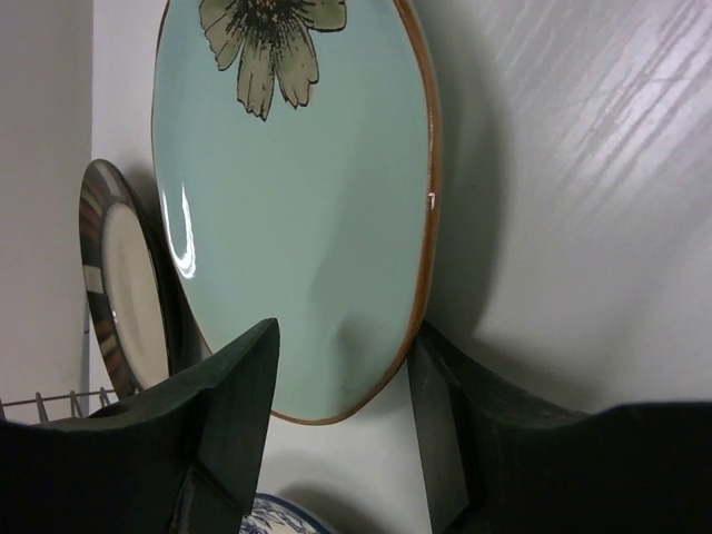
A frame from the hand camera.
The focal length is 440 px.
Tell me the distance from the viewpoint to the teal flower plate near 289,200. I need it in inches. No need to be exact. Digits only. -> 7
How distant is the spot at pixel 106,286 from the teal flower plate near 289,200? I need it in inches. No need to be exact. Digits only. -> 13
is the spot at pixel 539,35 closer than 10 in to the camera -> Yes
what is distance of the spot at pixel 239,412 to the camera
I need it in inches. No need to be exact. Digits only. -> 4
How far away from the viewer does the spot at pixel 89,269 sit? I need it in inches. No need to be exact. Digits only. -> 17
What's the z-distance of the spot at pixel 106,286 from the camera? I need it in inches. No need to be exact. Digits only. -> 17
